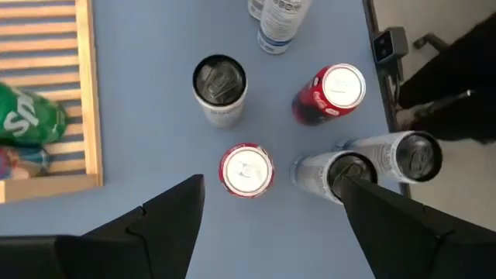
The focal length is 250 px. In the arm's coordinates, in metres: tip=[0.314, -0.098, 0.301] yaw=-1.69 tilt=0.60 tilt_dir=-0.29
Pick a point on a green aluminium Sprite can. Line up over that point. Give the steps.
Green aluminium Sprite can: at (33, 116)
Where the gripper would land: (242, 196)
Error right in the picture ~ -0.250 m
Error up in the picture ~ 0.093 m
Picture right, in the arm's axes = (cos(yaw), sin(yaw)) = (cos(-1.69), sin(-1.69)) = (-0.119, -0.993)
Picture up, in the arm's axes = (-sin(yaw), cos(yaw)) = (0.993, -0.119)
Move = error right * picture right + error up * picture up = -0.250 * (-0.119, -0.993) + 0.093 * (0.993, -0.119) = (0.122, 0.237) m
New position = tip + move = (0.314, -0.098) + (0.122, 0.237) = (0.436, 0.139) m
Length of the move = sqrt(0.122**2 + 0.237**2) = 0.267 m
Lined up to begin with (within 0.02 m)? 0.267 >= 0.02, so no
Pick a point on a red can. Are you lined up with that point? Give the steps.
Red can: at (331, 95)
Where the gripper would land: (242, 196)
Error right in the picture ~ 0.102 m
Error up in the picture ~ 0.115 m
Picture right, in the arm's axes = (cos(yaw), sin(yaw)) = (cos(-1.69), sin(-1.69)) = (-0.119, -0.993)
Picture up, in the arm's axes = (-sin(yaw), cos(yaw)) = (0.993, -0.119)
Move = error right * picture right + error up * picture up = 0.102 * (-0.119, -0.993) + 0.115 * (0.993, -0.119) = (0.102, -0.115) m
New position = tip + move = (0.314, -0.098) + (0.102, -0.115) = (0.416, -0.213) m
Length of the move = sqrt(0.102**2 + (-0.115)**2) = 0.154 m
Lined up (within 0.02 m)? 0.154 >= 0.02, so no
